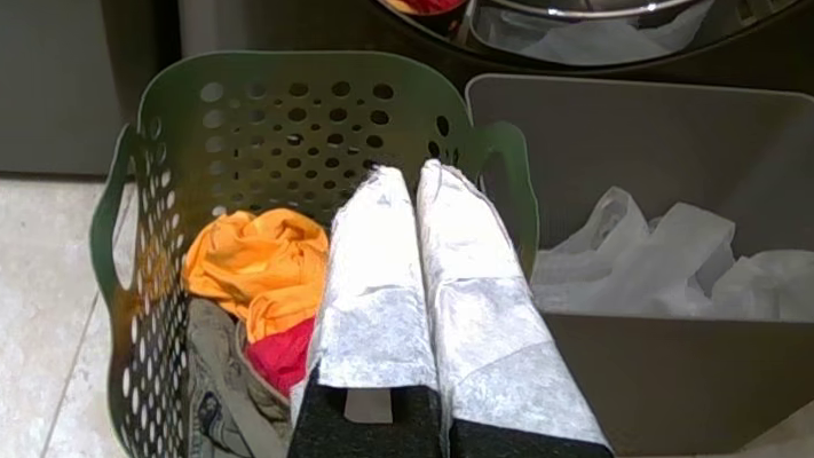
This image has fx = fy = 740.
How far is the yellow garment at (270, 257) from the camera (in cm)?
72.8
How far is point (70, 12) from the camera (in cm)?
72.1
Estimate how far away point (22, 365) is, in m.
0.753
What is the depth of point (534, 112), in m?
0.697
